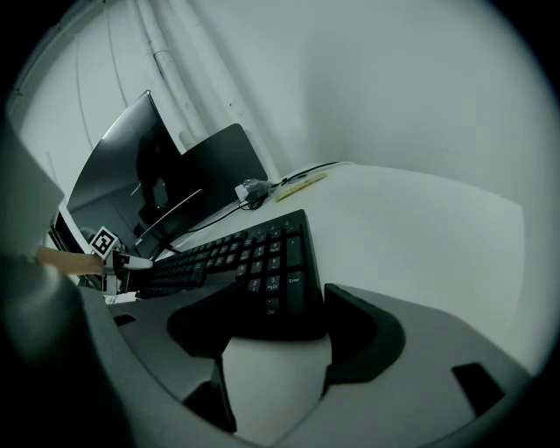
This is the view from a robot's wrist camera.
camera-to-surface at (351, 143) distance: 0.321 meters
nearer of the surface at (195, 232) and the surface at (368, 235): the surface at (368, 235)
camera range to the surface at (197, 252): 0.155 meters
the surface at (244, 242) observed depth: 0.136 meters
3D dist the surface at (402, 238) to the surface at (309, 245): 0.099 meters
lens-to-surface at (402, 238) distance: 0.106 meters
